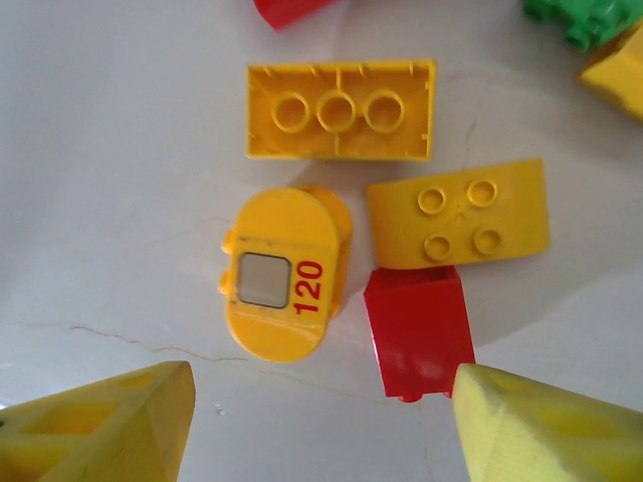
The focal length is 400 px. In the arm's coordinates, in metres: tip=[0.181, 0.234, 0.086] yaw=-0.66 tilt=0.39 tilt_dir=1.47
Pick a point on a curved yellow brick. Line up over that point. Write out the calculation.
Curved yellow brick: at (459, 213)
Going straight down, the gripper lands at: (361, 298)
Offset right in the picture: about 0.035 m
Offset up in the picture: about 0.038 m
Picture right, in the arm's axes = (cos(yaw), sin(yaw)) = (cos(-0.66), sin(-0.66)) = (0.790, -0.613)
Picture up, in the arm's axes = (-sin(yaw), cos(yaw)) = (0.613, 0.790)
Move = offset right * picture right + offset up * picture up = 0.035 * (0.790, -0.613) + 0.038 * (0.613, 0.790) = (0.051, 0.009) m
Goal = tip + move = (0.181, 0.234) + (0.051, 0.009) = (0.232, 0.243) m
Distance to move = sqrt(0.051^2 + 0.009^2) = 0.052 m
Lined up before the move (within 0.02 m)? 0.052 >= 0.02, so no
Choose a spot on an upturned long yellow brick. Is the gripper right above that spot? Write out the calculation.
Upturned long yellow brick: at (342, 110)
Going straight down, the gripper lands at: (361, 298)
Offset right in the picture: about -0.005 m
Offset up in the picture: about 0.072 m
Picture right, in the arm's axes = (cos(yaw), sin(yaw)) = (cos(-0.66), sin(-0.66)) = (0.790, -0.613)
Picture up, in the arm's axes = (-sin(yaw), cos(yaw)) = (0.613, 0.790)
Move = offset right * picture right + offset up * picture up = -0.005 * (0.790, -0.613) + 0.072 * (0.613, 0.790) = (0.040, 0.060) m
Goal = tip + move = (0.181, 0.234) + (0.040, 0.060) = (0.221, 0.294) m
Distance to move = sqrt(0.040^2 + 0.060^2) = 0.072 m
Lined up (within 0.02 m)? 0.072 >= 0.02, so no
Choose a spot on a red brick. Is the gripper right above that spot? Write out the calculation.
Red brick: at (417, 336)
Going straight down, the gripper lands at: (361, 298)
Offset right in the picture: about 0.022 m
Offset up in the picture: about -0.003 m
Picture right, in the arm's axes = (cos(yaw), sin(yaw)) = (cos(-0.66), sin(-0.66)) = (0.790, -0.613)
Picture up, in the arm's axes = (-sin(yaw), cos(yaw)) = (0.613, 0.790)
Move = offset right * picture right + offset up * picture up = 0.022 * (0.790, -0.613) + (-0.003) * (0.613, 0.790) = (0.016, -0.016) m
Goal = tip + move = (0.181, 0.234) + (0.016, -0.016) = (0.197, 0.218) m
Distance to move = sqrt(0.016^2 + (-0.016)^2) = 0.023 m
Lined up (within 0.02 m)? 0.023 >= 0.02, so no
